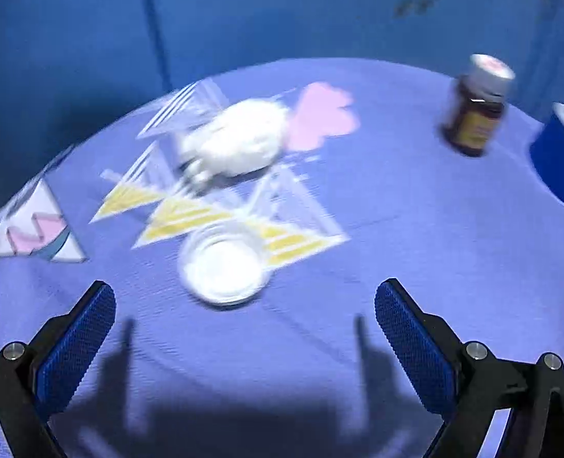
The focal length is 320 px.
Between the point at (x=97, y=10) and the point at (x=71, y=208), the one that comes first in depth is the point at (x=71, y=208).
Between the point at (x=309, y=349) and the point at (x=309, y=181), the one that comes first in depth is the point at (x=309, y=349).
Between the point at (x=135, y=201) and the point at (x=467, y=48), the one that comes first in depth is the point at (x=135, y=201).
